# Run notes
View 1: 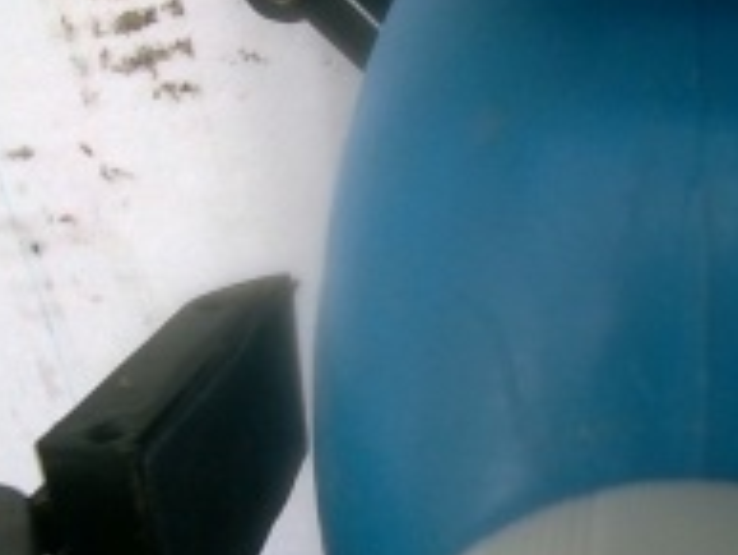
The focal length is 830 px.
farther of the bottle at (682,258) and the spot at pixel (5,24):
the spot at pixel (5,24)
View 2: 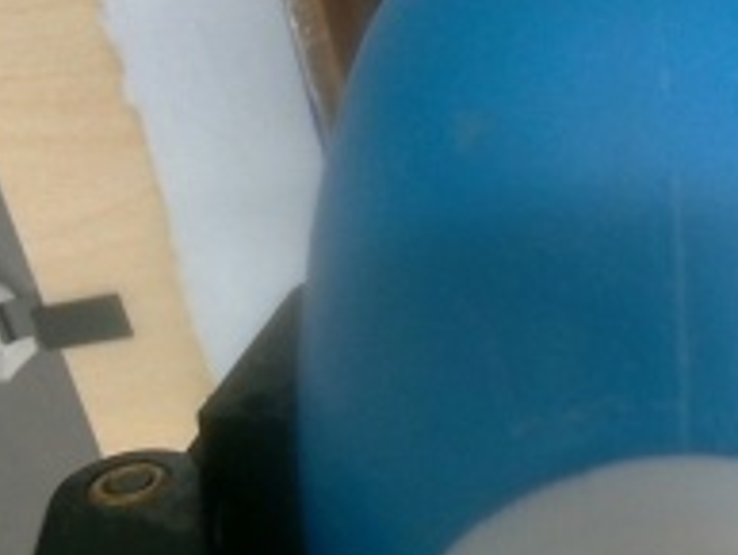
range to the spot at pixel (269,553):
0.084 meters
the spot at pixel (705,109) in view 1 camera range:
0.058 meters
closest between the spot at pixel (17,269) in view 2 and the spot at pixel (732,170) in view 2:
the spot at pixel (732,170) in view 2
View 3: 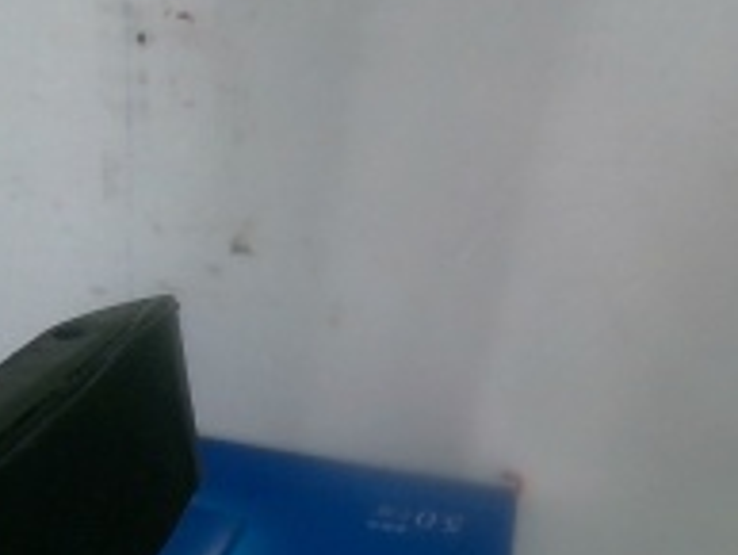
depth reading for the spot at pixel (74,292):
0.330 meters
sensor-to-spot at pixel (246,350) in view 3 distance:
0.324 meters
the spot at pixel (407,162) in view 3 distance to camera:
0.288 meters
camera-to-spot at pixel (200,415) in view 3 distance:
0.337 meters
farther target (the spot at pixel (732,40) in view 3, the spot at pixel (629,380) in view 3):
the spot at pixel (629,380) in view 3
